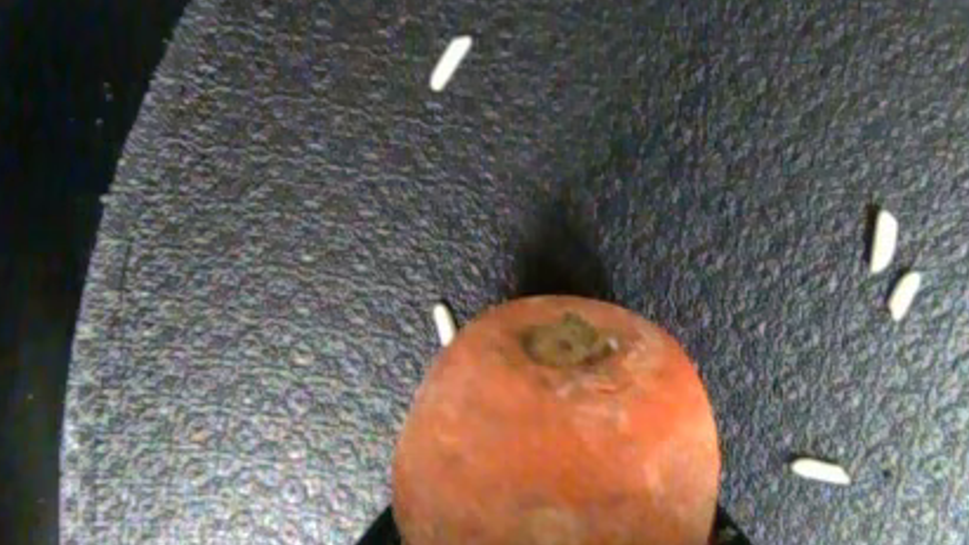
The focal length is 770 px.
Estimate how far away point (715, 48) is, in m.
0.086
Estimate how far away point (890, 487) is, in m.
0.099
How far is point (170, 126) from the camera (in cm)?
9.3
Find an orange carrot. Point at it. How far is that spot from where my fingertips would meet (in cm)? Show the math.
Where the fingertips would meet: pixel (551, 535), depth ≈ 9.5 cm
Orange carrot: pixel (559, 440), depth ≈ 7.2 cm
Ahead = object depth − fingertip depth = 7.2 − 9.5 = -2.3 cm
Right of the fingertips ≈ 0.1 cm
Down from the fingertips ≈ -1.7 cm
Total distance = √(ahead² + right² + down²) = √((-2.3)² + 0.1² + (-1.7)²) = 2.9 cm
